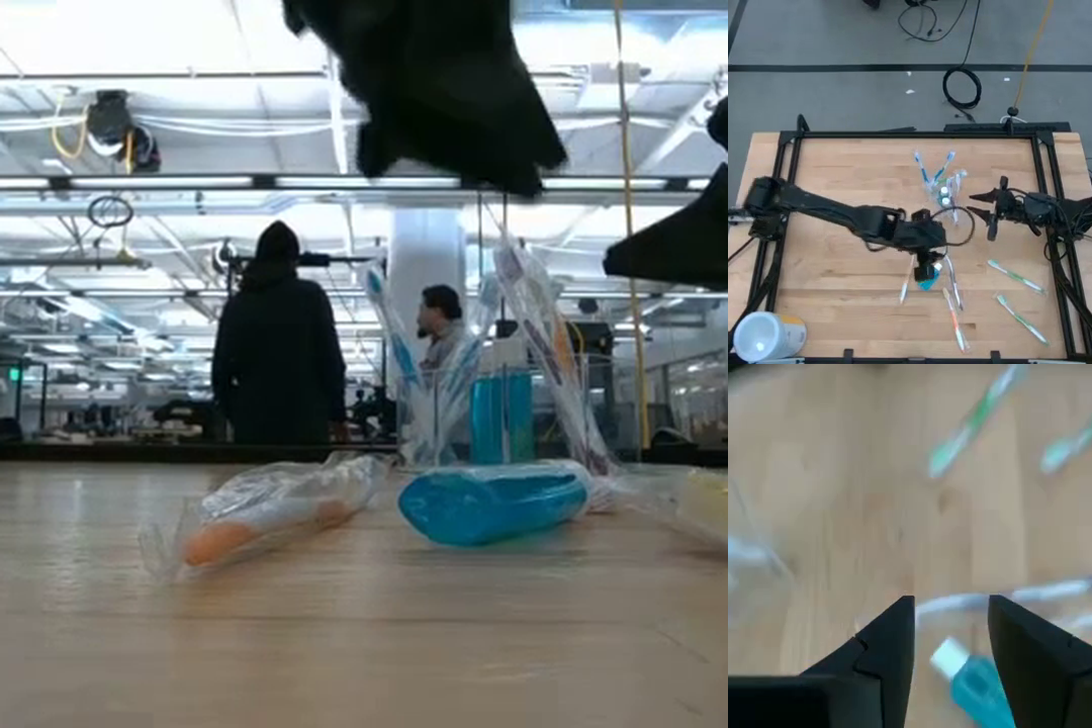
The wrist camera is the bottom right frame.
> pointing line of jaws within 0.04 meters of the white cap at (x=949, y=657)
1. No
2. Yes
1
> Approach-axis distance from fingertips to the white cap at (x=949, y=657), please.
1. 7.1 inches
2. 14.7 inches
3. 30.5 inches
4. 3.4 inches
4
